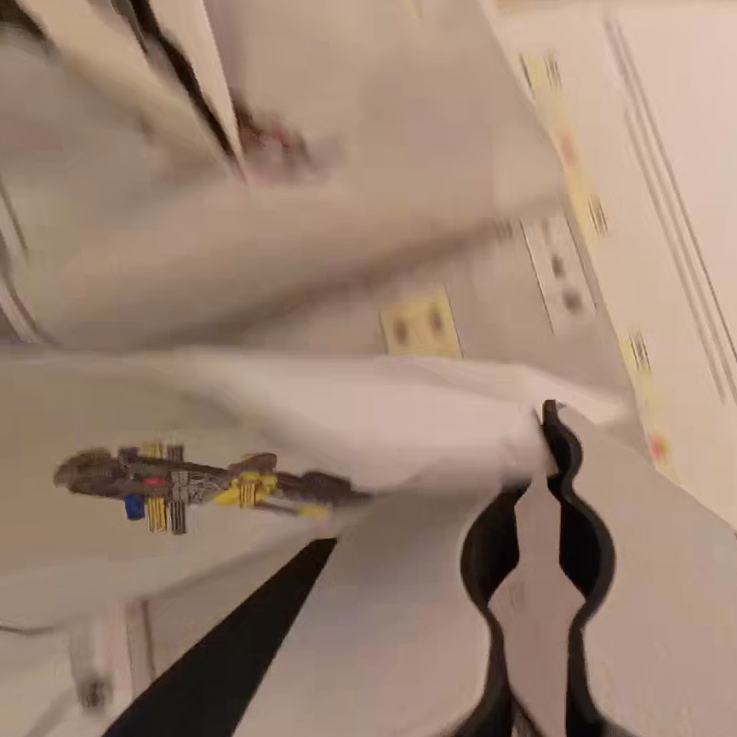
**The surface at (74, 598) is how far from the surface at (628, 610)?
A: 34 cm
B: 18 cm
C: 65 cm**
B: 18 cm

**Work out how far the surface at (431, 30) is from the surface at (465, 585).
A: 28 cm
B: 60 cm**
A: 28 cm

**Estimate, in the real 3D scene, the distance from the surface at (592, 655) to the surface at (30, 665).
A: 10 cm
B: 40 cm
C: 20 cm
D: 80 cm**
B: 40 cm

**In terms of depth, which comes first from the camera: the surface at (74, 598) or the surface at (465, 585)?
A: the surface at (74, 598)
B: the surface at (465, 585)**
B: the surface at (465, 585)

**Give me the range from the camera to the surface at (592, 655).
A: 7 cm
B: 15 cm**
A: 7 cm

**Who's farther from the camera here, the surface at (30, 665) or the surface at (628, 610)?
A: the surface at (30, 665)
B: the surface at (628, 610)**
A: the surface at (30, 665)

